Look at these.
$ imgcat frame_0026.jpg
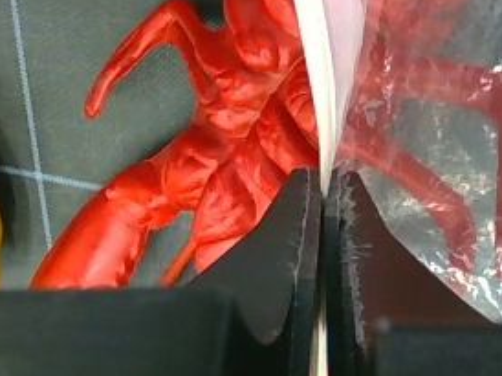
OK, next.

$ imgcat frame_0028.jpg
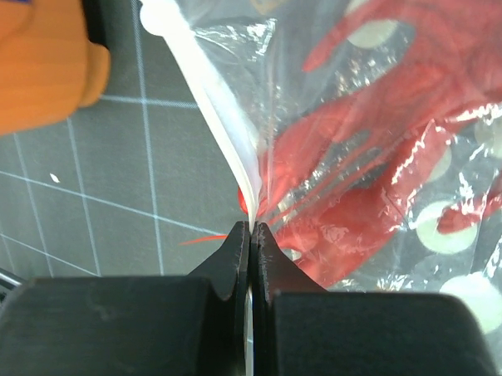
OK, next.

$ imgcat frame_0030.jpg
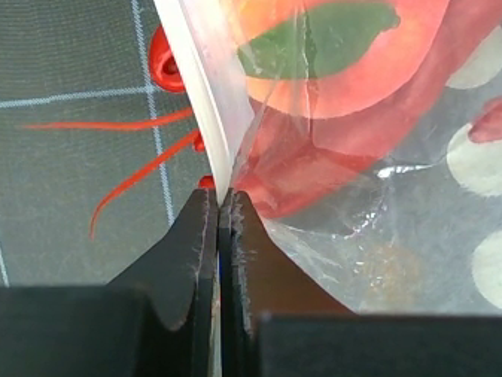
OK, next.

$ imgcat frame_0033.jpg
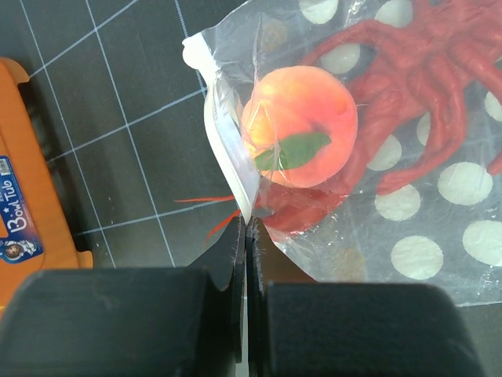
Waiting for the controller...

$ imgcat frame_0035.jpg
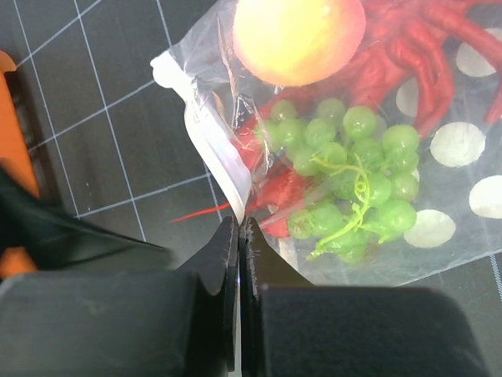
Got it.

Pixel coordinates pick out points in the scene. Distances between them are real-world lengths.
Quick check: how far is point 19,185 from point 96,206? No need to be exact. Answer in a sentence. The vector from point 19,185 to point 96,206 has a length of 228 mm.
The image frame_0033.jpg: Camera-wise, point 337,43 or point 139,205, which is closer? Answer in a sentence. Point 337,43 and point 139,205 differ in depth, and the closer of them is point 337,43.
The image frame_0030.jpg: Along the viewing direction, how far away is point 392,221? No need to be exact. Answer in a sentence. In camera coordinates, point 392,221 has a depth of 252 mm.
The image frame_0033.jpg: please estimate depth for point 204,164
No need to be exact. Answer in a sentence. The distance from the camera to point 204,164 comes out to 312 mm.
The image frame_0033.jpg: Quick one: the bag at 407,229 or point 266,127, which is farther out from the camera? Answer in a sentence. In terms of distance to the camera, between point 266,127 and the bag at 407,229 the larger belongs to the bag at 407,229.
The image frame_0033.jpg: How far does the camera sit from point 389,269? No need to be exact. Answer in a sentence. Measured from the camera, point 389,269 is 247 mm away.
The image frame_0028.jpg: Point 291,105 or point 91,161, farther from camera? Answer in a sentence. Of point 291,105 and point 91,161, the camera is farther from point 91,161.
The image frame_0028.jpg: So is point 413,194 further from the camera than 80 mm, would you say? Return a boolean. true
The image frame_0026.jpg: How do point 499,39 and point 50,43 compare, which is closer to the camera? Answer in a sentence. Weighing point 499,39 against point 50,43 for camera distance, the nearer is point 499,39.
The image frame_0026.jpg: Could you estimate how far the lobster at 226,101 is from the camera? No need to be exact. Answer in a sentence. From where the picture was taken, the lobster at 226,101 is about 190 mm away.
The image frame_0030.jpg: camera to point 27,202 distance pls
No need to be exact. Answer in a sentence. The camera sees point 27,202 at a depth of 306 mm.
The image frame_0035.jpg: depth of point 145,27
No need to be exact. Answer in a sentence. From where the picture was taken, point 145,27 is about 324 mm away.
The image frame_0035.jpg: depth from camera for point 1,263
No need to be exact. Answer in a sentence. The distance between the lens and point 1,263 is 169 mm.
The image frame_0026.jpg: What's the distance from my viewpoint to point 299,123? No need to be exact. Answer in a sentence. The distance from the camera to point 299,123 is 175 mm.
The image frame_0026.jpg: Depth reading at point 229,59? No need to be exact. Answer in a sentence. The distance from the camera to point 229,59 comes out to 187 mm.
